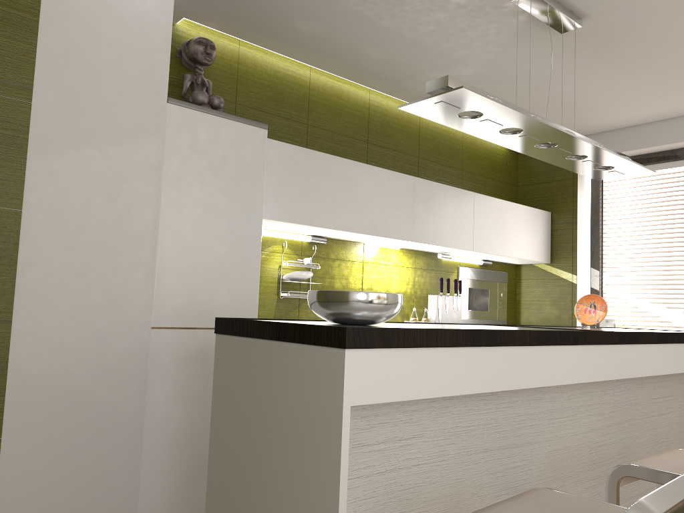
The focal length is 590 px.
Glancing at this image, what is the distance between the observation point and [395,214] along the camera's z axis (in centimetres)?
375

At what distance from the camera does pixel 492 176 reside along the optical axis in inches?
198

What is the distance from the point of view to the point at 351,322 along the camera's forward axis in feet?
6.09

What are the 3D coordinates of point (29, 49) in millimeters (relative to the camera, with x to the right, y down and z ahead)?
(-1195, -792, 2262)

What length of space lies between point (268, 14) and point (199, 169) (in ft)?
3.09

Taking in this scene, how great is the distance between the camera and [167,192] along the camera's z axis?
8.57ft

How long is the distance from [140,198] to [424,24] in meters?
1.69

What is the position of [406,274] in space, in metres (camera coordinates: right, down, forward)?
(0.47, 0.13, 4.28)

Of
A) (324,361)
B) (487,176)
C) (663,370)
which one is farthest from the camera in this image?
(487,176)

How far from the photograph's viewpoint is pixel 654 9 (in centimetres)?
283

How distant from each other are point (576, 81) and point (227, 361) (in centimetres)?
298

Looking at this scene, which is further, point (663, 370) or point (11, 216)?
point (663, 370)

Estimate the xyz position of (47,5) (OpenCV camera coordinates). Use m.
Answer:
(-1.15, -0.98, 2.31)

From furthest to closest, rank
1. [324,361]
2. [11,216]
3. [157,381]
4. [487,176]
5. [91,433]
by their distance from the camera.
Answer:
[487,176]
[157,381]
[91,433]
[11,216]
[324,361]

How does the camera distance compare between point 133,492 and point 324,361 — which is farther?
point 133,492

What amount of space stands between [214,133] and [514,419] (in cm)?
181

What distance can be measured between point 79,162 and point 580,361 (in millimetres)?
2104

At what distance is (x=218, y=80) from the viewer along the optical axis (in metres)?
3.33

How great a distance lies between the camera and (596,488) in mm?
2699

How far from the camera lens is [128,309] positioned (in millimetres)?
2476

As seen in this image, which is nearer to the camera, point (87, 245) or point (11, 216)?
point (11, 216)

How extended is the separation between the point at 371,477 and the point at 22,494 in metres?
1.35

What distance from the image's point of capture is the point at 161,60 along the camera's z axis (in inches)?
103
